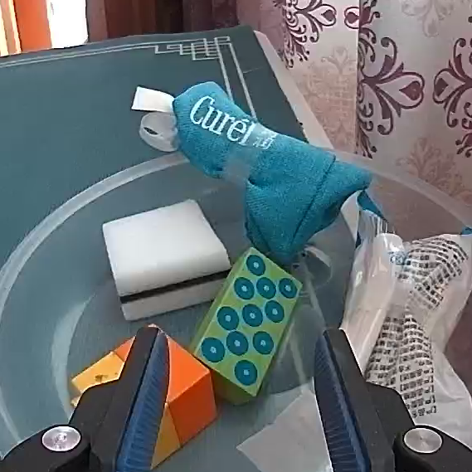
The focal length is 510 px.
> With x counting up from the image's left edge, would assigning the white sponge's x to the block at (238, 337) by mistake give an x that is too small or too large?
too small
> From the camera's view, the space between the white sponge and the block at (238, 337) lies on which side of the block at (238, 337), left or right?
left
